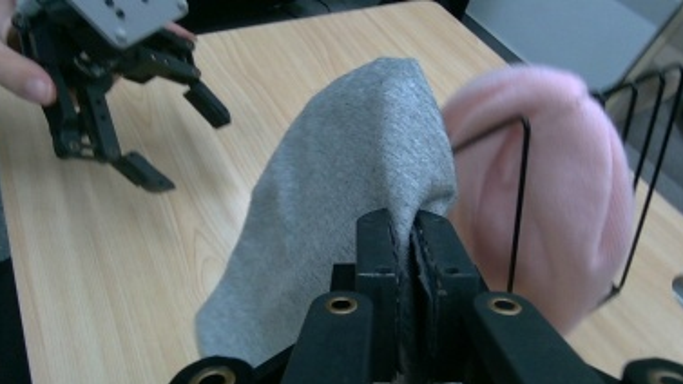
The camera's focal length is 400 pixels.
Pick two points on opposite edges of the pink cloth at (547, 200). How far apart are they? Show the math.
Physical size ≈ 14.5 cm
Edge pixels: (478, 78), (603, 298)
Size in pixels = sqrt((603 - 478)^2 + (298 - 78)^2) = 253 px
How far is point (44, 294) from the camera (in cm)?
28.7
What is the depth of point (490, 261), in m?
0.26
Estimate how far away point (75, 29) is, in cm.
23.1
